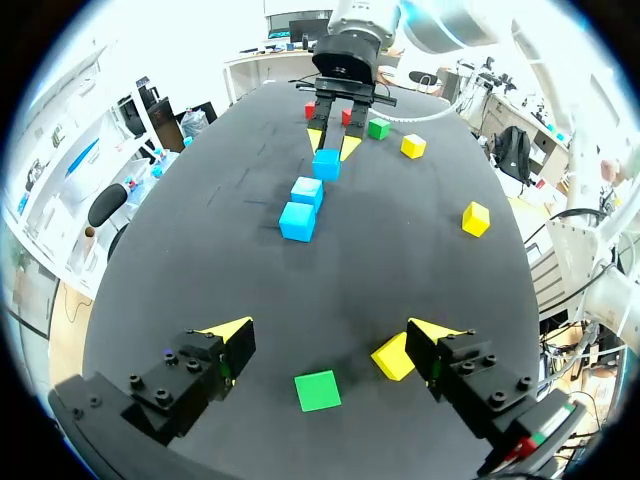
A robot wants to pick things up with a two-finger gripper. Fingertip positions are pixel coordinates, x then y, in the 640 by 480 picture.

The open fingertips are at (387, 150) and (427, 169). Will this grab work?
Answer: No

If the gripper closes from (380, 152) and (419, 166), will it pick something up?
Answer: No

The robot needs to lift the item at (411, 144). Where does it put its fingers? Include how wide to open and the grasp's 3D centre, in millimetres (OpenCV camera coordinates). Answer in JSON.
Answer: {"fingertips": [[393, 144], [429, 157]], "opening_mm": 68, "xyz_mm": [145, -165, 324]}

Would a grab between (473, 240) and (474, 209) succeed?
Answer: Yes

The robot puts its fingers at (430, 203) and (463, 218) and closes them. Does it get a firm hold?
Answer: No

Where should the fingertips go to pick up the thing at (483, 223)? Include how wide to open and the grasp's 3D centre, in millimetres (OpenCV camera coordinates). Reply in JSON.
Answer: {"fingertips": [[457, 215], [486, 230]], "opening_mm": 52, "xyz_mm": [198, -30, 242]}

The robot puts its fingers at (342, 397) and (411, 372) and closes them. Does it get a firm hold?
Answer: No

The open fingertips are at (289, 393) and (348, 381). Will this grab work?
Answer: Yes

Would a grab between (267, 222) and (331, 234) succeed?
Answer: Yes

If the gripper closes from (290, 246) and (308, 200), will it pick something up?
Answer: No

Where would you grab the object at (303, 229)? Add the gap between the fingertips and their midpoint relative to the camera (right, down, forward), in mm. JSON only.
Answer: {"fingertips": [[277, 223], [322, 230]], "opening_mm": 53, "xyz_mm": [-34, -20, 236]}

